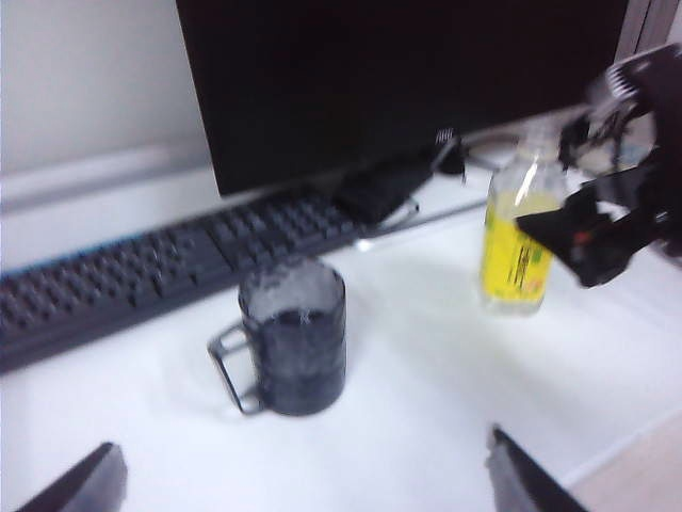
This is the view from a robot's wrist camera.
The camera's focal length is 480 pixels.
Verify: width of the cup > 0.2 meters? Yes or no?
no

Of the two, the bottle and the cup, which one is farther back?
The bottle is more distant.

